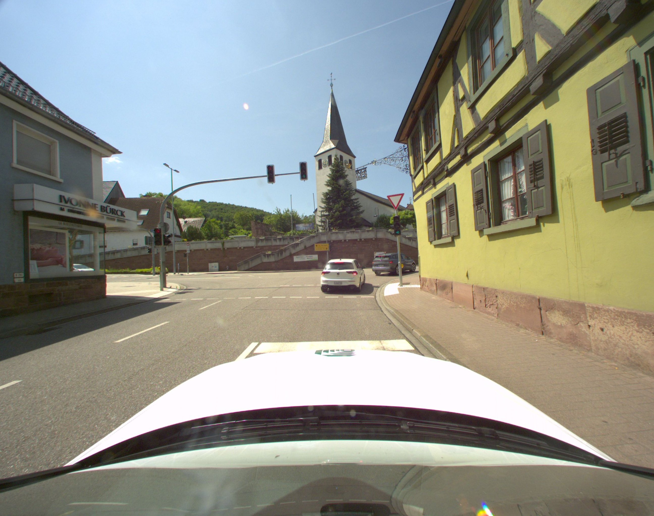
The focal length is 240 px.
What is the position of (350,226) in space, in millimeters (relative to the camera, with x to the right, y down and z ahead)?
(3063, -4769, 39765)

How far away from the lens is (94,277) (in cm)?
993

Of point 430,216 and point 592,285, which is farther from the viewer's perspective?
point 430,216

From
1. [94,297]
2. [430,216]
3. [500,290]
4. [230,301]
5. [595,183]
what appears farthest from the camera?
[94,297]

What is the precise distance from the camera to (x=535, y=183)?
383cm

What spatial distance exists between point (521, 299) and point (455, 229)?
2695 millimetres

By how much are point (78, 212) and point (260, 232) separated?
35.2 metres

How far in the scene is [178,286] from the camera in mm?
15108

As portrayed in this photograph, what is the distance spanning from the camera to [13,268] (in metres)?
7.32

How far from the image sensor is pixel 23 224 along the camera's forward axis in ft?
25.0

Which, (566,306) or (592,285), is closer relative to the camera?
(592,285)

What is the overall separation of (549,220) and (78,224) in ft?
46.5

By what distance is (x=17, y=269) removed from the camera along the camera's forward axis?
744cm

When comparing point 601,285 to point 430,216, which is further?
point 430,216

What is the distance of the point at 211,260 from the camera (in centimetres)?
3793

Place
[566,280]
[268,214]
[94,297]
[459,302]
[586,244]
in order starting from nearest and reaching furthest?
[586,244]
[566,280]
[459,302]
[94,297]
[268,214]

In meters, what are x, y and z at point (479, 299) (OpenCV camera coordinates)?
(3.39, 0.97, 5.61)

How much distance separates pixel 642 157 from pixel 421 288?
7.17 meters

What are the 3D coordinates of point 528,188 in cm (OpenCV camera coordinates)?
(319, -109, 396)

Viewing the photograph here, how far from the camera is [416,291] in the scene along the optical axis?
30.5 feet

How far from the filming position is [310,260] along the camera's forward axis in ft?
115

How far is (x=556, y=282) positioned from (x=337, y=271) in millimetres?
7318

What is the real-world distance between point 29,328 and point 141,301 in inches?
150
